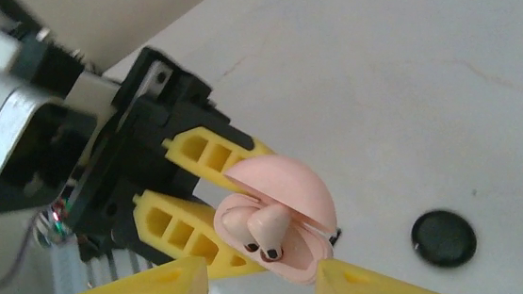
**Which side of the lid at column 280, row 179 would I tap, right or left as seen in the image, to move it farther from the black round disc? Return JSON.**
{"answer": "right"}

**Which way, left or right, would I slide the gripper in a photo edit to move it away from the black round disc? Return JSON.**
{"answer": "left"}

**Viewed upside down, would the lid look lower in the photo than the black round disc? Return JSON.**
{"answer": "yes"}

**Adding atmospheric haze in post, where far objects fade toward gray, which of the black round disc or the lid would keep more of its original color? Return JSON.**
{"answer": "the lid"}

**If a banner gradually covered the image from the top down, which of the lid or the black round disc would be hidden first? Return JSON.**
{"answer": "the lid"}

